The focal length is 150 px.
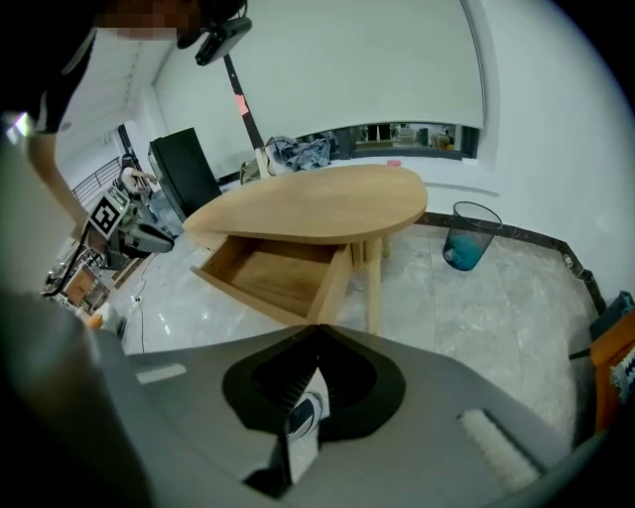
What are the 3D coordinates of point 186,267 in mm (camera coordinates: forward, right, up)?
(1099, -1247, -155)

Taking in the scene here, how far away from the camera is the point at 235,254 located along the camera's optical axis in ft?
1.304

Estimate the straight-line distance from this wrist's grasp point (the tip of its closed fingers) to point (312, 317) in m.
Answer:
0.072

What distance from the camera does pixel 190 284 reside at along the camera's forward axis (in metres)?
0.902

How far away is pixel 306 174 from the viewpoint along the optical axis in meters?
0.582

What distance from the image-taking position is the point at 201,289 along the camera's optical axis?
2.734 feet

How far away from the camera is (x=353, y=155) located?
100.0 cm

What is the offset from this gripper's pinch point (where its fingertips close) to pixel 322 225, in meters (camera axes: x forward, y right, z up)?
(0.128, 0.010, 0.093)

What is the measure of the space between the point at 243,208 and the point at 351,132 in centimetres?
100.2

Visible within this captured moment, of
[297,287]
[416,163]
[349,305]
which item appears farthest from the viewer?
[416,163]

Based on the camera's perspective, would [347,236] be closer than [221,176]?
Yes

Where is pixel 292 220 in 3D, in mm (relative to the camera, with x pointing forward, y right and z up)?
(272, -54, 56)

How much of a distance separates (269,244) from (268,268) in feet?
0.293

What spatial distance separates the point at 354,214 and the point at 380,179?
0.672 ft

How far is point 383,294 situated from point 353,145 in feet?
3.512

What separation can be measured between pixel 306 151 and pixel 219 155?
4.008 ft

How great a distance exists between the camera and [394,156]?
0.893 metres

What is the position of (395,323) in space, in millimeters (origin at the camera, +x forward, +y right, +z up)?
(478, 270, -267)

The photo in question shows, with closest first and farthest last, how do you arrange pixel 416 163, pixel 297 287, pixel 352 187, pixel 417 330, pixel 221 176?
pixel 297 287 → pixel 352 187 → pixel 417 330 → pixel 416 163 → pixel 221 176

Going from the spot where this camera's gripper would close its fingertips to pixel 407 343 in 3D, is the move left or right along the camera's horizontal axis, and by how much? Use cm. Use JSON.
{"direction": "right", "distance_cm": 29.8}

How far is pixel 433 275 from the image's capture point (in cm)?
57.9

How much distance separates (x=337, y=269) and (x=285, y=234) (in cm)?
10.2

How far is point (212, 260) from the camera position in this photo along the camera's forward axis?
0.337 meters

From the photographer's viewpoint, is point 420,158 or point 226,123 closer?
point 420,158

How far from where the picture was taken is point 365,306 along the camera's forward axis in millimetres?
567

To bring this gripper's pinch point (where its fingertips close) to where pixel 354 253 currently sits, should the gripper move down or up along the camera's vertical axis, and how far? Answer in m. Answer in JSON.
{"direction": "up", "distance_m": 0.048}

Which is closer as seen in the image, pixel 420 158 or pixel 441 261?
pixel 441 261
